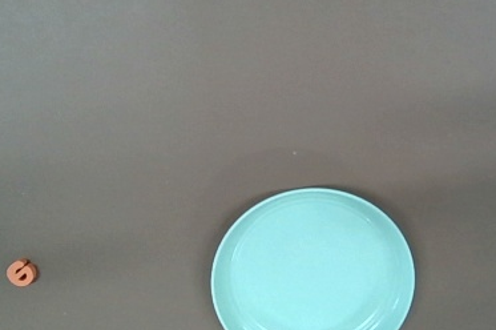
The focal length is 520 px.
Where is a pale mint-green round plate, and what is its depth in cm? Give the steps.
Position in the image: (314, 277)
Edge pixels: (212, 280), (414, 280)
Size in pixels = 414 - 212 = 202 px
Actual size ≈ 19.7 cm
Distance = focal length · actual size / size in pixels = 520 · 19.7 / 202 = 50.7 cm
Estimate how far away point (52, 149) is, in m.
0.484
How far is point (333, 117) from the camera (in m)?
0.484
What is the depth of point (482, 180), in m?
0.502
